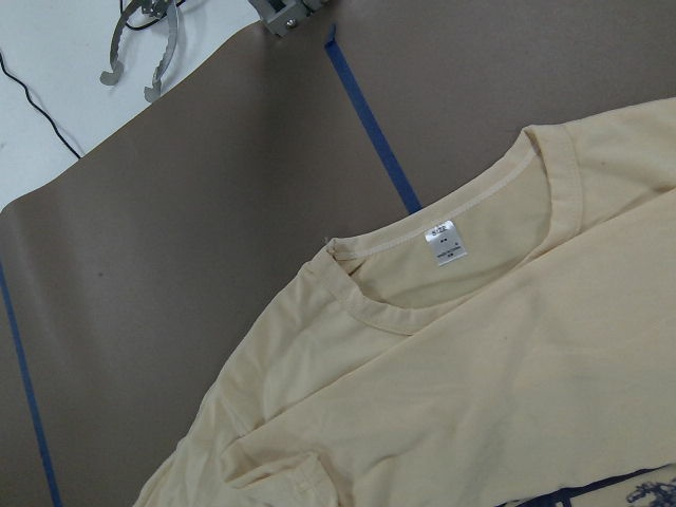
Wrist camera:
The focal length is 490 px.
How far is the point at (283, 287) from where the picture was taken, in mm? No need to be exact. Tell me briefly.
Around 375 millimetres.

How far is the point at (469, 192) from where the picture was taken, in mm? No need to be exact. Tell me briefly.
Around 329 millimetres.

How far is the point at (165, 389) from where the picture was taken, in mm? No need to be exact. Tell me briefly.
Around 406 millimetres.

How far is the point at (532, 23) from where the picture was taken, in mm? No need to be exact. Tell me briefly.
Around 327 millimetres.

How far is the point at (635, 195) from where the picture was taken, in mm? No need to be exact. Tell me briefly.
Around 292 millimetres.

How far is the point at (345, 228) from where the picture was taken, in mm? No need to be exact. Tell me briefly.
Around 361 millimetres.

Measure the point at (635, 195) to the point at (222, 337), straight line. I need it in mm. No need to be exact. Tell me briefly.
Around 306 millimetres, point to point.

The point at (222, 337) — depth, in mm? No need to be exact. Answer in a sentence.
I'd say 391 millimetres.

